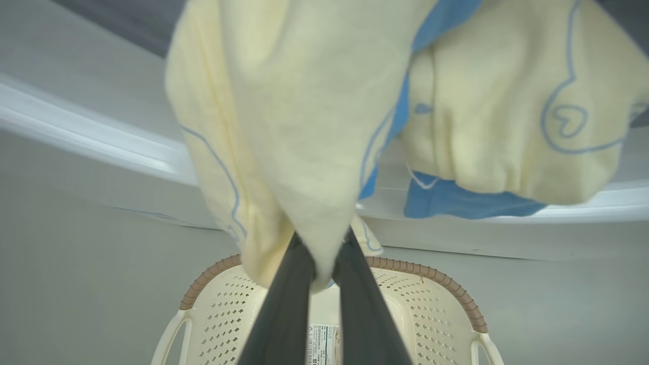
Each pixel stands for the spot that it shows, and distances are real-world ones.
Question: Length of the straight line joining pixel 581,279 and pixel 588,341? Round it.
Answer: I get 9 cm.

Question: Let me know the depth of pixel 515,350. Round it.
Answer: That's 33 cm.

Question: Give the depth of pixel 200,233 relative to the camera. Round it.
Answer: Close to 38 cm.

Question: Say the depth of pixel 588,341. Round it.
Answer: It's about 34 cm away.

Question: How far away does pixel 581,279 sit from the point where this was shot? Round it.
Answer: Somewhere near 37 cm.

